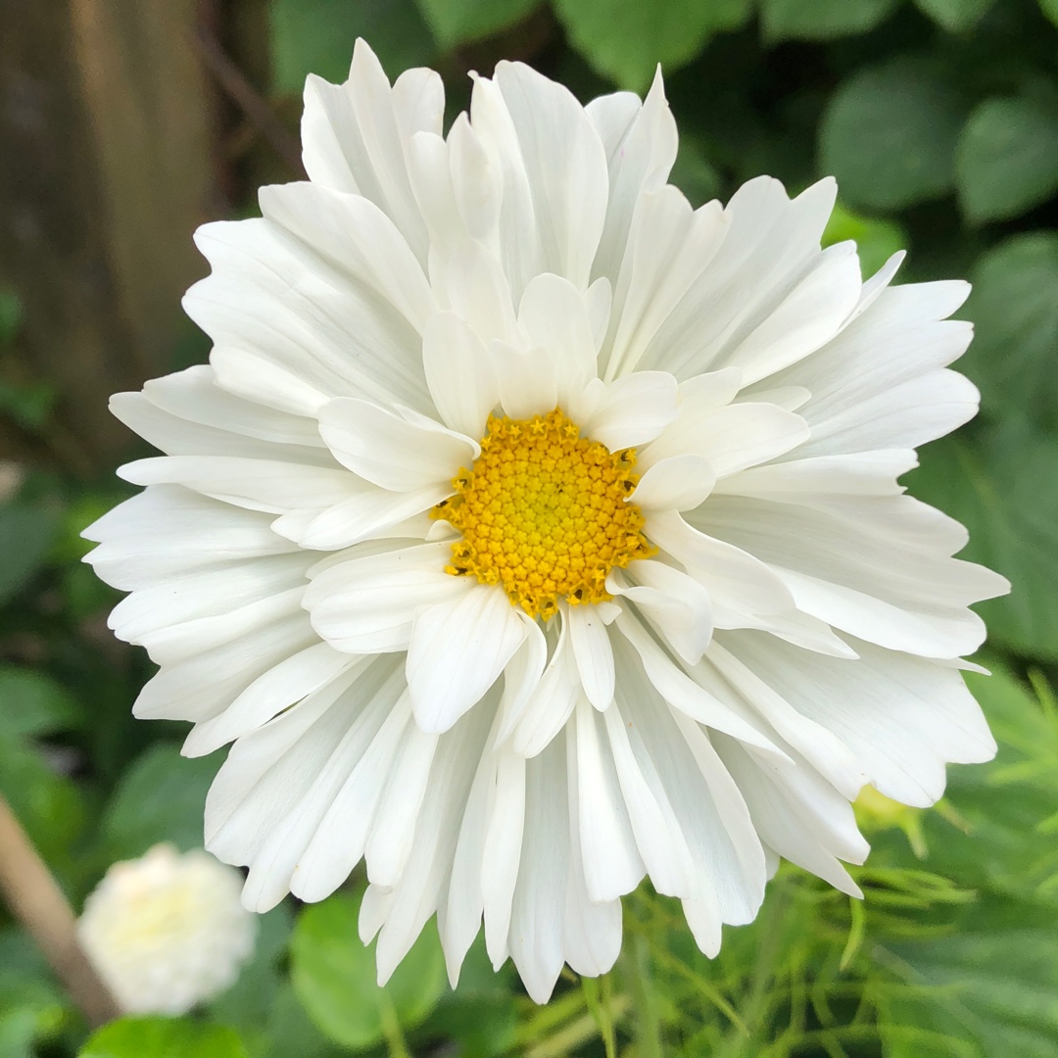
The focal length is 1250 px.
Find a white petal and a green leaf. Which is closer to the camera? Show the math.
White petal: pixel (556, 169), depth ~ 9.3 cm
Green leaf: pixel (355, 976), depth ~ 12.8 cm
Comparison: 9.3 < 12.8
Answer: white petal
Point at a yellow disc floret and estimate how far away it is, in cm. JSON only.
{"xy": [545, 514], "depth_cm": 10.7}
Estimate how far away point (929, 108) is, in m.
0.17
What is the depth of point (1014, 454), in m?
0.17
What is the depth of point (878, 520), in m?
0.09
